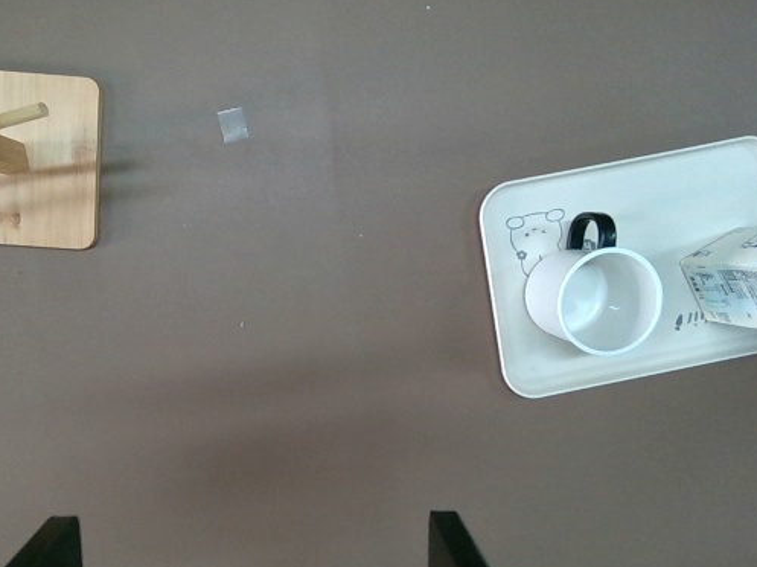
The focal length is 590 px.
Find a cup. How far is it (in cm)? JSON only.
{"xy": [597, 297], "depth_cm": 59.5}
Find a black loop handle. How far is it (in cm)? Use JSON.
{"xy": [603, 221], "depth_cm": 55.2}
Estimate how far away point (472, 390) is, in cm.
60.1
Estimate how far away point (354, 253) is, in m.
0.581
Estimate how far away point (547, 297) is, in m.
0.553
